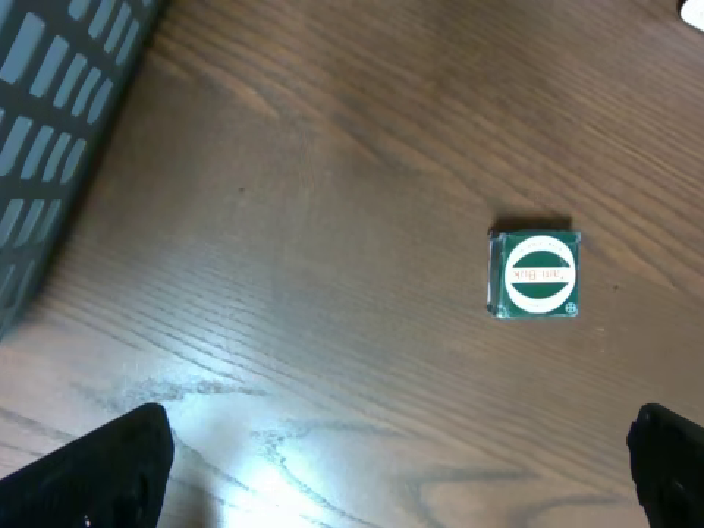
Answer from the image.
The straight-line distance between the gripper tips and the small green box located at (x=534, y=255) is 269 millimeters.
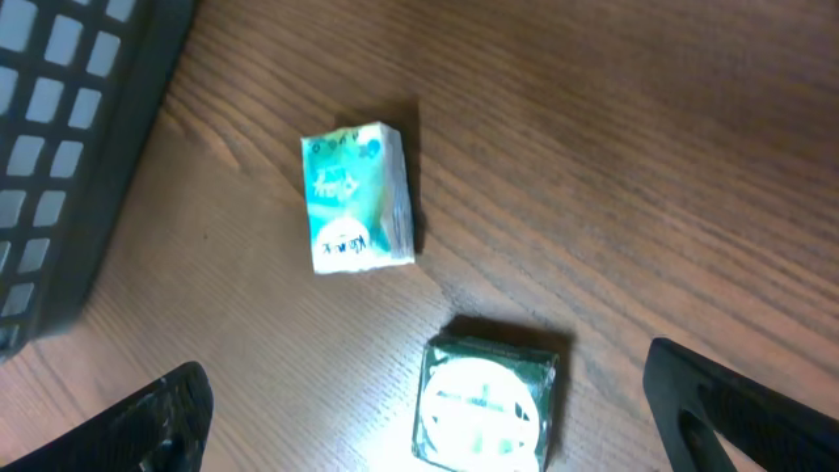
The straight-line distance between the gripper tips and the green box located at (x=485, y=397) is 116 millimeters.
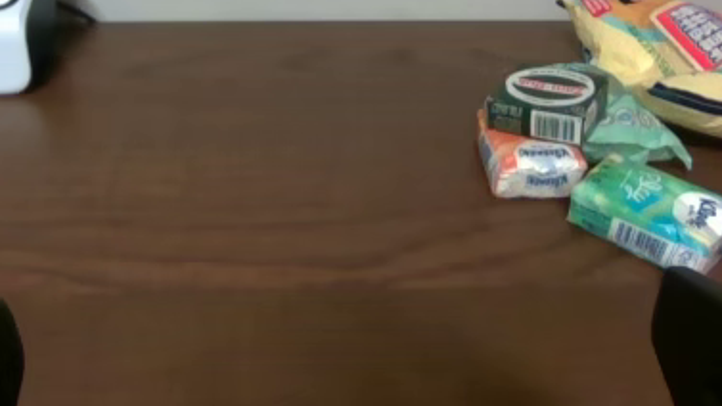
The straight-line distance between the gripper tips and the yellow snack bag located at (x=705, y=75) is 393 millimeters.
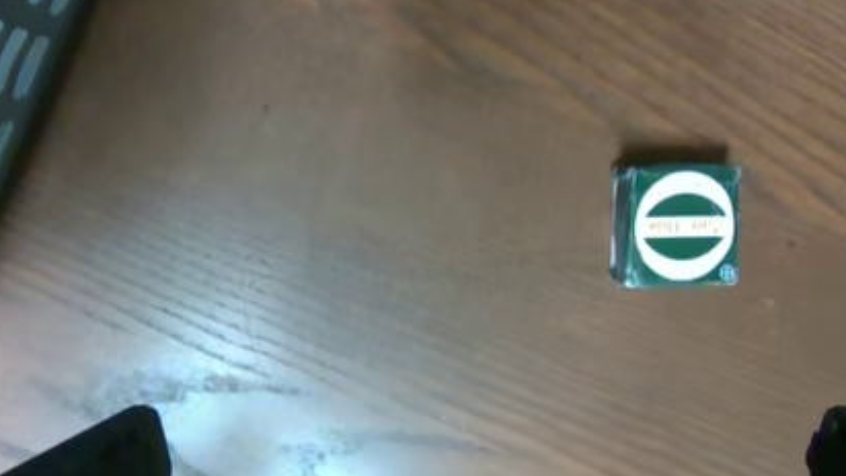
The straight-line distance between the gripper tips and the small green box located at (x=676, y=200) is 270 millimeters.
